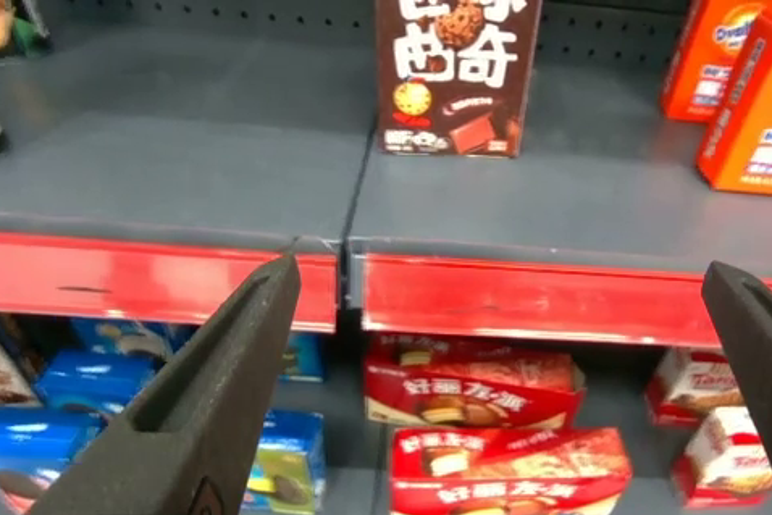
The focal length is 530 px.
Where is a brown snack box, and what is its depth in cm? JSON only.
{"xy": [454, 42], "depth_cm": 27.0}
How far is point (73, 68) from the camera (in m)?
0.363
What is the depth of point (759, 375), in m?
0.099
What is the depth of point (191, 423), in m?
0.075
